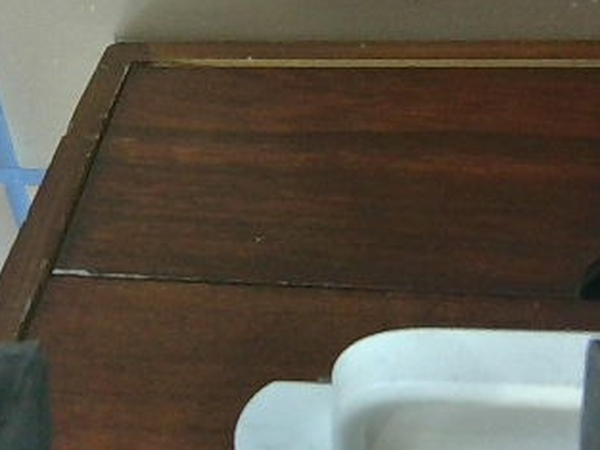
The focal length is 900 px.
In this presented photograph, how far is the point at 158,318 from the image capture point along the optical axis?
23.0cm

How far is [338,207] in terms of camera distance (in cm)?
25.5

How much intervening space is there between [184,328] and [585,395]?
4.24 inches

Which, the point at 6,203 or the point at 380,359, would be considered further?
the point at 6,203

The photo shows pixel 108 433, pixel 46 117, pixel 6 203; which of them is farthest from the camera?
pixel 6 203

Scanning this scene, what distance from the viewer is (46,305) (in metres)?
0.235

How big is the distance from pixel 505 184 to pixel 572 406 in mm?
95

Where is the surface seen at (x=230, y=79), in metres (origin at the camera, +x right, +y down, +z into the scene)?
(-0.024, -0.050, 0.302)

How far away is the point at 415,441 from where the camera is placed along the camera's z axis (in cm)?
18.9

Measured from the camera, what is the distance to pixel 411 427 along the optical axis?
0.614 feet

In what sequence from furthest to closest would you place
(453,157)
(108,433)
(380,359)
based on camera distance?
(453,157) → (108,433) → (380,359)

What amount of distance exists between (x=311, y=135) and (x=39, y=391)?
15.5 cm

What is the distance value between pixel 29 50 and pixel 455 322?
0.198 meters

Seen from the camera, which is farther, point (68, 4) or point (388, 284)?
point (68, 4)

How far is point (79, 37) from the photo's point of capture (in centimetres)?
32.6

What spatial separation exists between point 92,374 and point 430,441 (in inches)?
3.23

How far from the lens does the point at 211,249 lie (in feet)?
0.806

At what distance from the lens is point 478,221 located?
249 mm

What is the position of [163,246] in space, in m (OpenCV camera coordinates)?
(-0.038, 0.006, 0.248)

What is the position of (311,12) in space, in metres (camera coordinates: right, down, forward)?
(0.004, -0.075, 0.311)

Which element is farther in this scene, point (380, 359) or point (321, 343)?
point (321, 343)

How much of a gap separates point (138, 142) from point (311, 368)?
0.334ft

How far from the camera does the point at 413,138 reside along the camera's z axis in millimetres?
275
